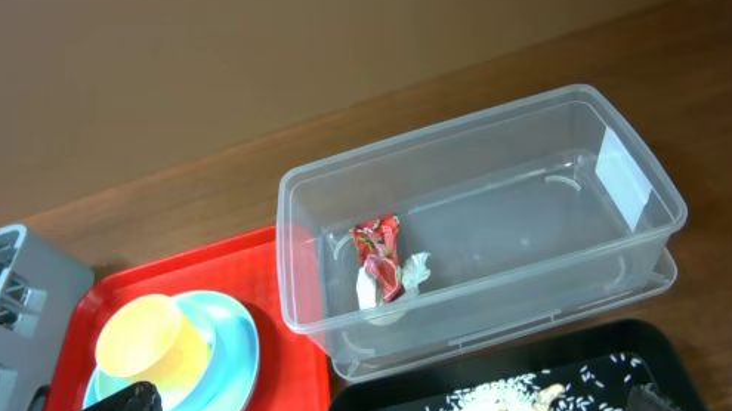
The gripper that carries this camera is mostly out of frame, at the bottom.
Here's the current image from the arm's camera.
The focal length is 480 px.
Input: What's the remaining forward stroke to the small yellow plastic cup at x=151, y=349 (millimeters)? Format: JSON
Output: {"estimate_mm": 247}
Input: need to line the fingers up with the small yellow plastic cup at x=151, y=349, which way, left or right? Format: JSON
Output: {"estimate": "left"}
